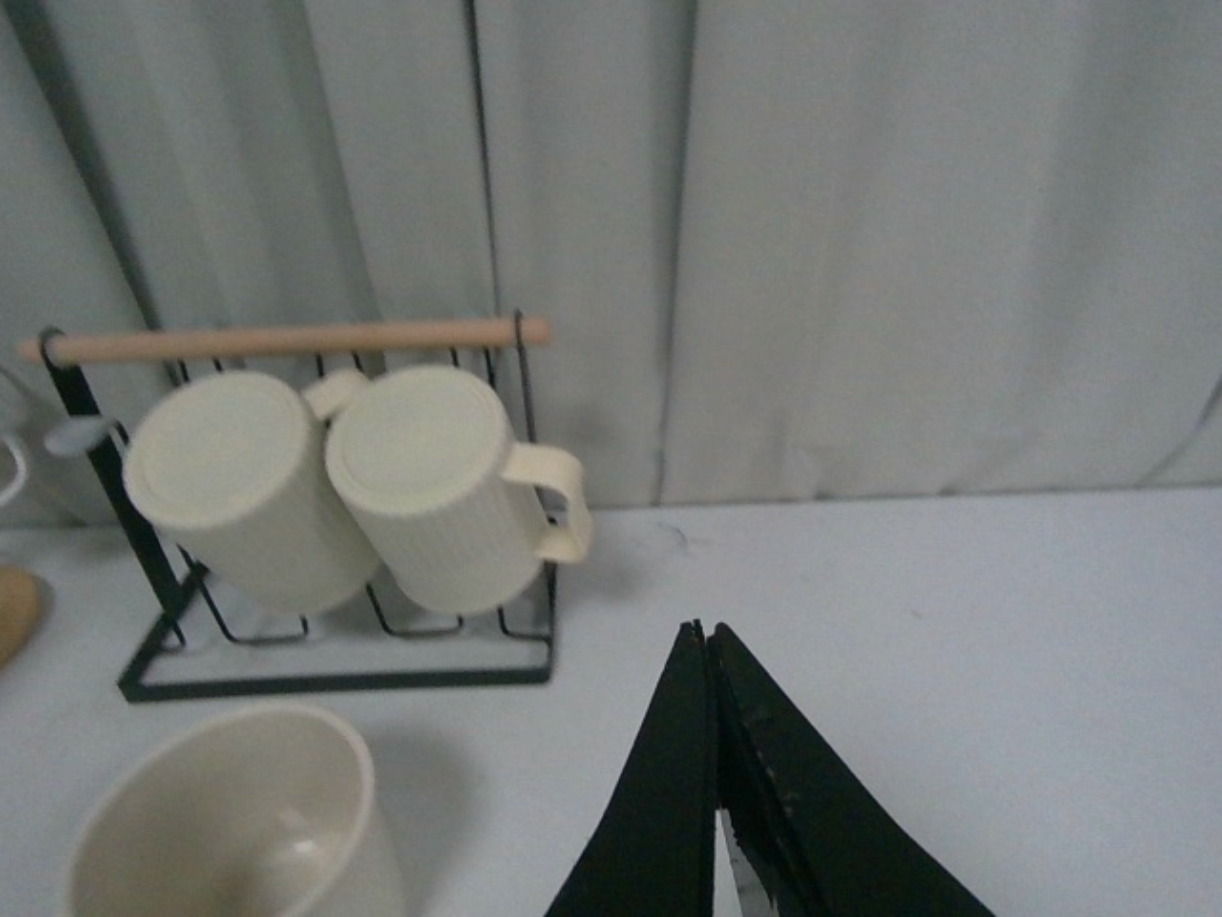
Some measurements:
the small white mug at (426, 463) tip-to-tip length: 4.6 inches.
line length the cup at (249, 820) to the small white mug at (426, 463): 6.3 inches.
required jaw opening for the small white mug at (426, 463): 2.8 inches.
